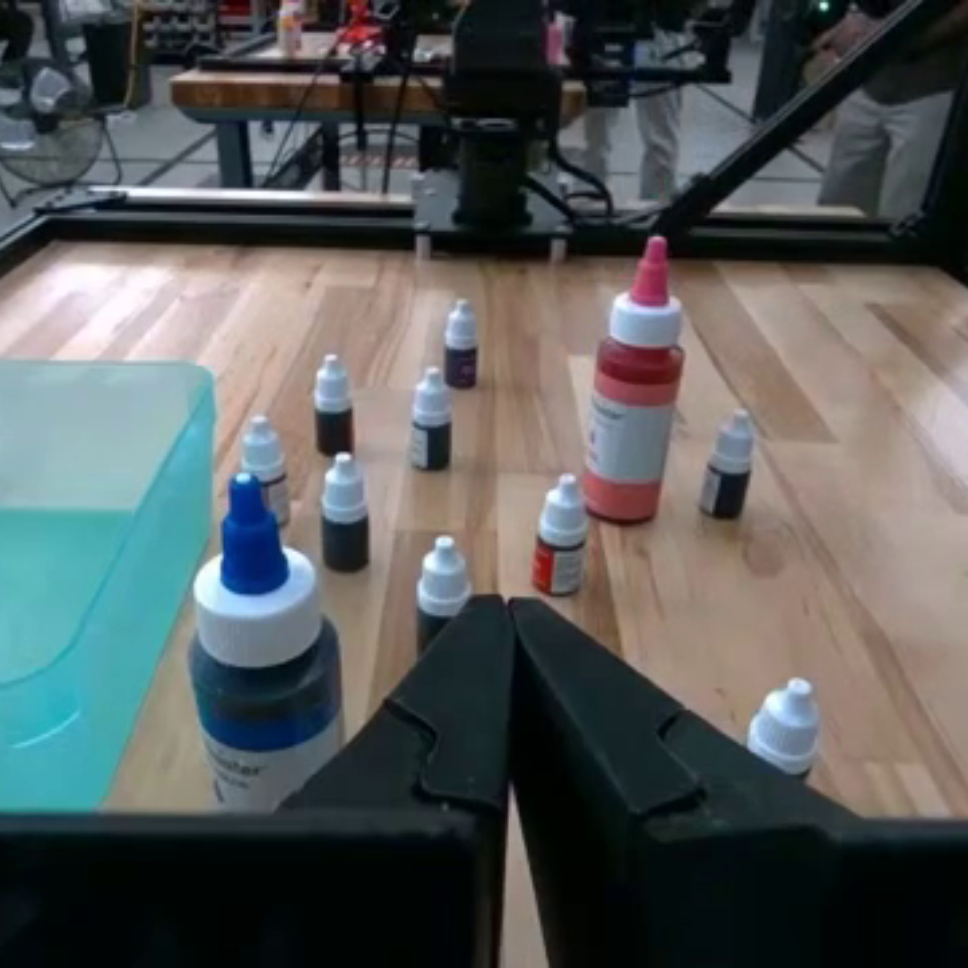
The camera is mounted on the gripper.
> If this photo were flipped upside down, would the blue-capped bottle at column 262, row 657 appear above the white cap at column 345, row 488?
Yes
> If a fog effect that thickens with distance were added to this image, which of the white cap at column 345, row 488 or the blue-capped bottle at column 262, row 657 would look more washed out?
The white cap
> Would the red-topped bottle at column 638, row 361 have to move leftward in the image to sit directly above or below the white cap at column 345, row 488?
Yes
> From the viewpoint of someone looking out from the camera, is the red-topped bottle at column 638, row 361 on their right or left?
Right
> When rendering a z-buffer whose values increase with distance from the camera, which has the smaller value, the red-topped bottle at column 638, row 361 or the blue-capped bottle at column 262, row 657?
The blue-capped bottle
